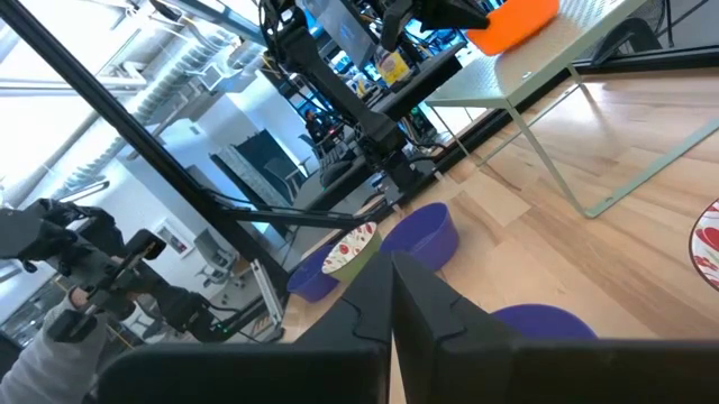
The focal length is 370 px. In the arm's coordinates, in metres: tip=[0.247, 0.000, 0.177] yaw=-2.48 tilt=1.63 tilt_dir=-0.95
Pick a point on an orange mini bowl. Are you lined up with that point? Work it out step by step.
Orange mini bowl: pixel (520, 17)
Going straight down, the gripper lands: below the image
Gap right in the image ≈ 0.229 m
Gap up in the image ≈ 0.371 m
Image right, in the arm's axes = (cos(yaw), sin(yaw)) = (cos(-2.48), sin(-2.48)) = (-0.789, -0.614)
Image up, in the arm's axes = (-sin(yaw), cos(yaw)) = (0.614, -0.789)
Move = gap right × image right + gap up × image up = 0.229 × (-0.789, -0.614) + 0.371 × (0.614, -0.789) = (0.047, -0.433) m
New position = tip + move = (0.247, 0.000) + (0.047, -0.433) = (0.294, -0.433) m
Length of the move = √(0.047² + (-0.433)²) = 0.436 m
Lined up (within 0.02 m)? 0.436 ≥ 0.02, so no
